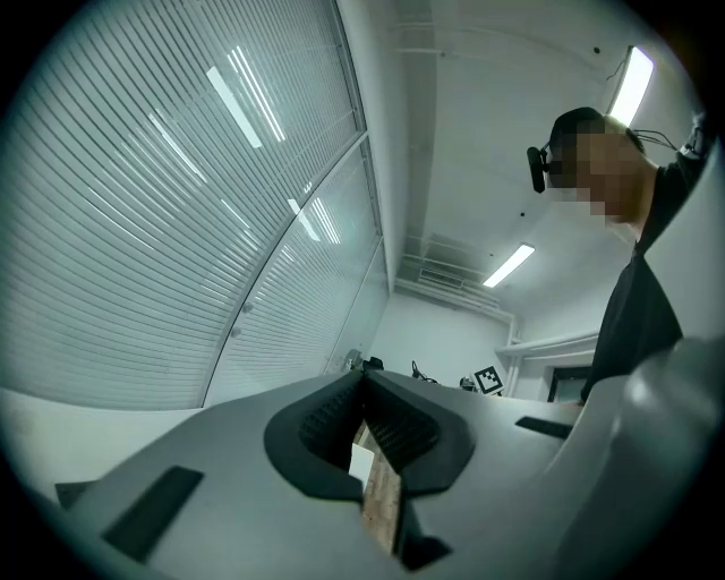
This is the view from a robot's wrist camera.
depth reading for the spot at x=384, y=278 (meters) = 3.01
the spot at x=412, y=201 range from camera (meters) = 2.78
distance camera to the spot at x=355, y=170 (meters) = 1.08
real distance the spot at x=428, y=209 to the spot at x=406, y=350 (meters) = 3.16
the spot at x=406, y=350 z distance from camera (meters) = 3.95
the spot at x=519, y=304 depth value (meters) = 3.78
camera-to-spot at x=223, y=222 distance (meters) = 0.44
